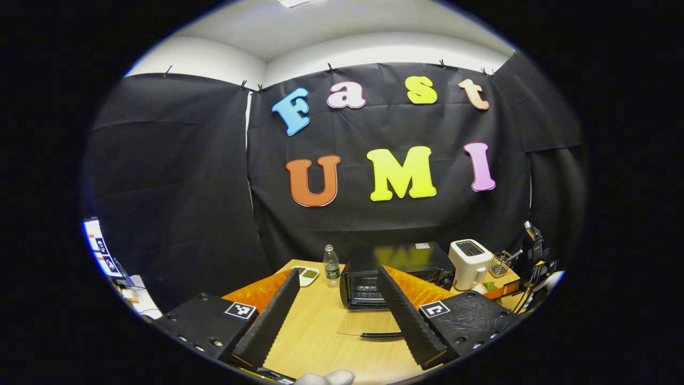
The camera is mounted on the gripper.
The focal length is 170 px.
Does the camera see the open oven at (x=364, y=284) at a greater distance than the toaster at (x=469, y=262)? yes
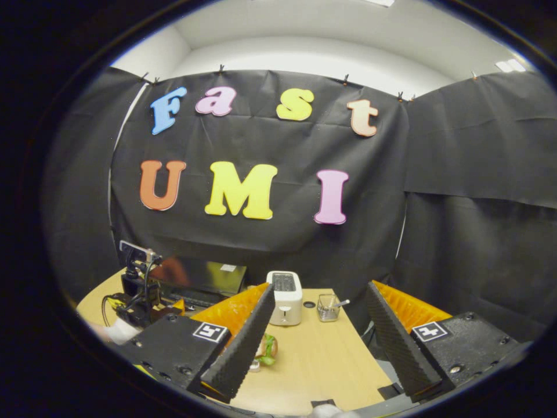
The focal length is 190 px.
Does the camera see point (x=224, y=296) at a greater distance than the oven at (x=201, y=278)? no
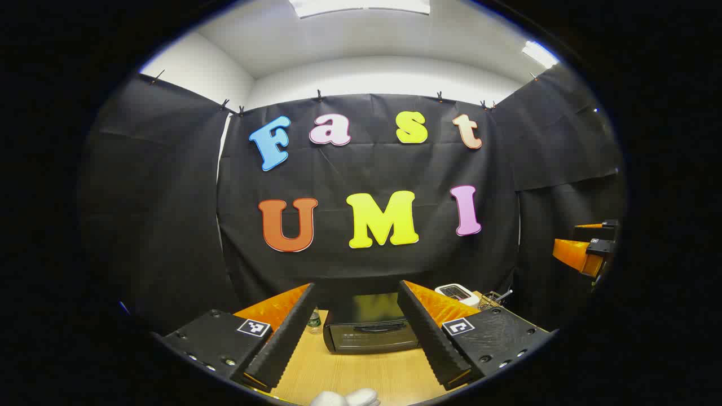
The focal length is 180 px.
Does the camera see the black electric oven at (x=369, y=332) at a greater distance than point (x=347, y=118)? no
